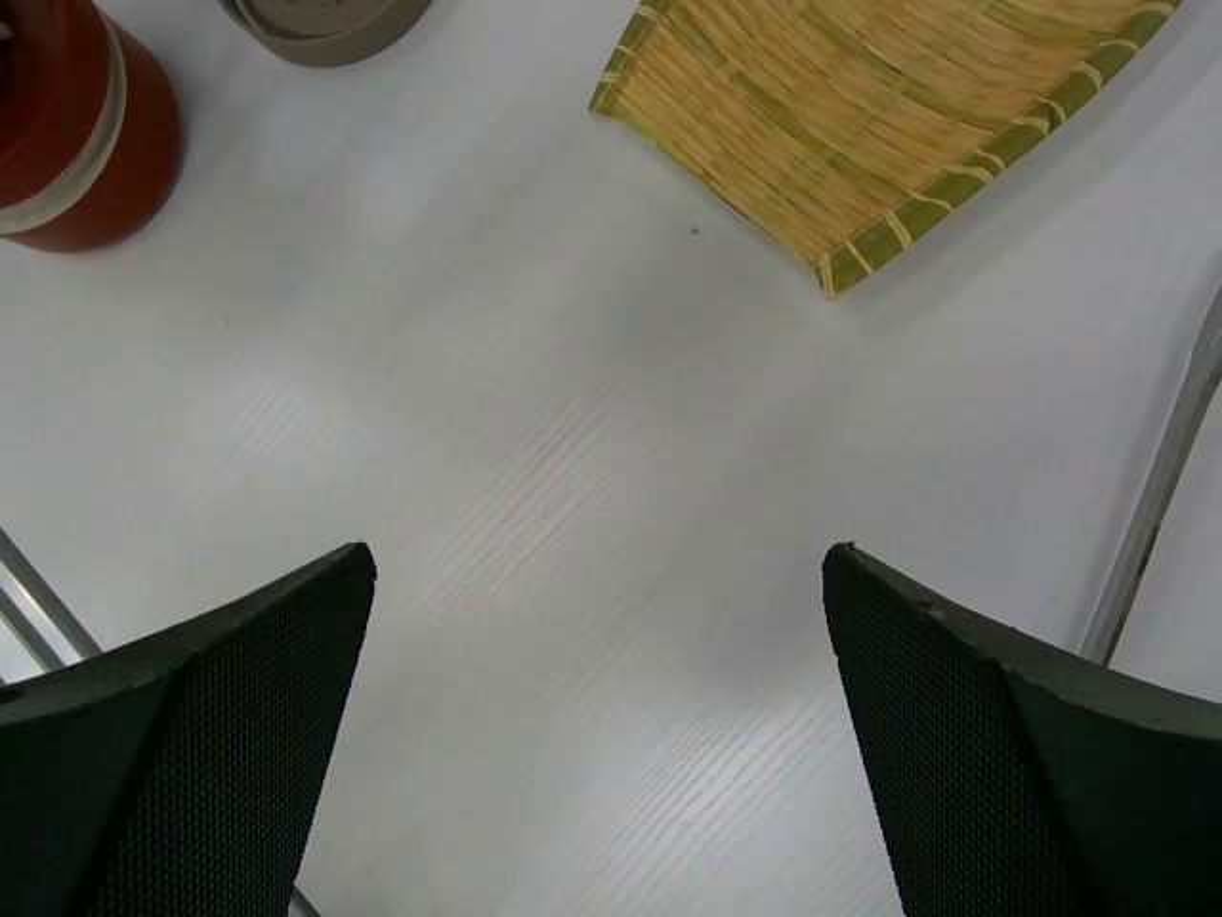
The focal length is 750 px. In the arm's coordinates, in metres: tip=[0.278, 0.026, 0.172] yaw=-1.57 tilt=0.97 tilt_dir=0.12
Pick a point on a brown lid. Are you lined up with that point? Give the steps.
Brown lid: at (316, 33)
Going straight down, the gripper lands at: (659, 548)
Error right in the image ≈ -0.159 m
Error up in the image ≈ 0.233 m
Image right, in the arm's axes = (cos(yaw), sin(yaw)) = (cos(-1.57), sin(-1.57)) = (0.001, -1.000)
Image up, in the arm's axes = (-sin(yaw), cos(yaw)) = (1.000, 0.001)
Move = error right × image right + error up × image up = -0.159 × (0.001, -1.000) + 0.233 × (1.000, 0.001) = (0.233, 0.159) m
Target = tip + move = (0.278, 0.026) + (0.233, 0.159) = (0.511, 0.185) m
Distance to move = √(0.233² + 0.159²) = 0.282 m
Lined up (within 0.02 m)? 0.282 ≥ 0.02, so no
